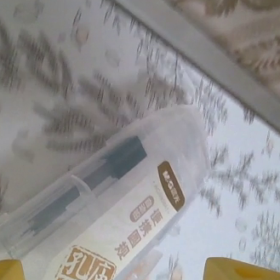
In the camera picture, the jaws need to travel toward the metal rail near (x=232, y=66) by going up.
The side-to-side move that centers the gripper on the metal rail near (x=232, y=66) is 0.08 m right.
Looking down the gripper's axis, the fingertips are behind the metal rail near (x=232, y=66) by 0.15 m.
